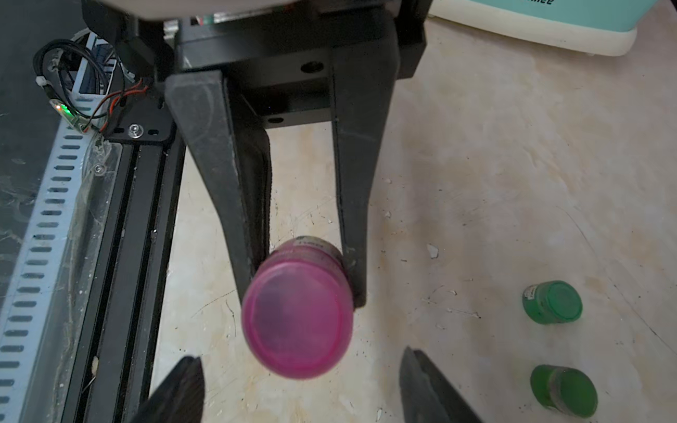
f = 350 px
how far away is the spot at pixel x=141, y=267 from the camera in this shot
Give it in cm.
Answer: 31.4 cm or so.
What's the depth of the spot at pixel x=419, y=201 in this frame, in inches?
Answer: Estimated at 15.3 in.
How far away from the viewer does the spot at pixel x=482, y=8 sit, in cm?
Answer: 44.1 cm or so.
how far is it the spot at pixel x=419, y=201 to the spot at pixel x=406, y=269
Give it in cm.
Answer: Best guess: 7.1 cm.
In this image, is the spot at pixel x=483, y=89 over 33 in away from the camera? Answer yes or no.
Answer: No.
